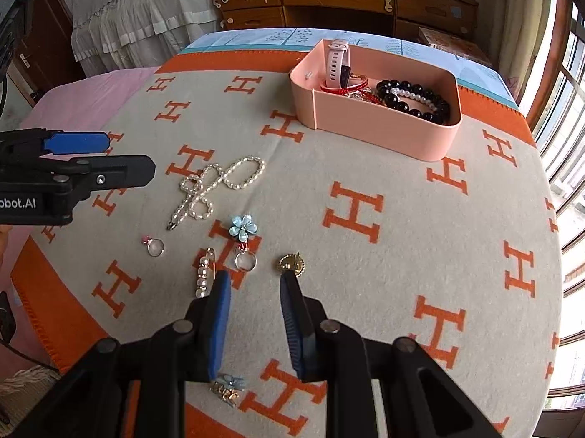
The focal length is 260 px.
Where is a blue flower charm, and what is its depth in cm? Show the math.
Pixel: (243, 227)
Edges: (231, 235), (251, 218)
Apparent size = sqrt((251 - 231)^2 + (235 - 218)^2) = 26 px
Real size: about 2.0 cm
Distance = focal length * real size / apparent size = 260 * 2.0 / 26 = 20.0 cm
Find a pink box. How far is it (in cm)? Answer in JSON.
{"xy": [421, 139], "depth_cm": 18.5}
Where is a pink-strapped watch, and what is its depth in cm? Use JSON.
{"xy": [338, 51], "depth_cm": 22.0}
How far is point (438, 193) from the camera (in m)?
0.182
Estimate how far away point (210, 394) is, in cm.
14.4
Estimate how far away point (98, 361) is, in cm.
5.4
